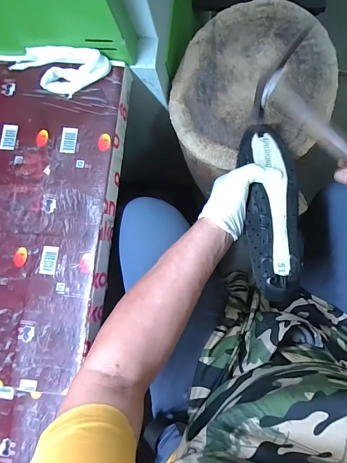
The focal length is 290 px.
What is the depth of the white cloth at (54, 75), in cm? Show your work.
Edge pixels: (9, 67), (108, 74)
Actual size ≈ 14.7 cm
Apparent size = √((108 − 9)² + (74 − 67)²) = 99 px
Distance = focal length × actual size / apparent size = 290 × 14.7 / 99 = 43.1 cm
